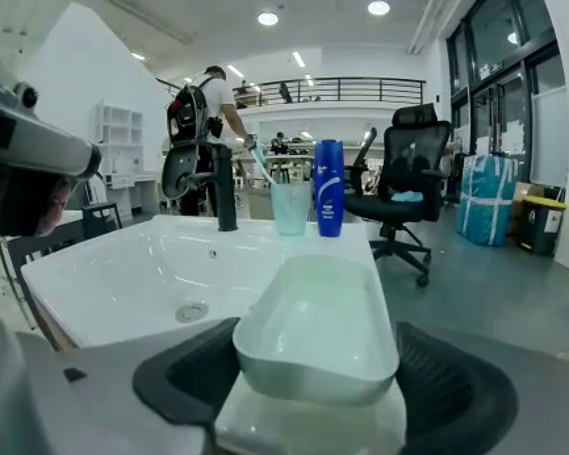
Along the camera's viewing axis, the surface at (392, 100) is 417.8 cm out.
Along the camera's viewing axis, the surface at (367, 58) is 405.8 cm out.
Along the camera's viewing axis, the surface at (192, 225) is 48.8 cm out.
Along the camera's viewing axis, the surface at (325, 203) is 34.7 cm out.
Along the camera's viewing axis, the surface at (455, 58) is 252.8 cm out.
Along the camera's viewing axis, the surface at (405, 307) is 81.8 cm out.
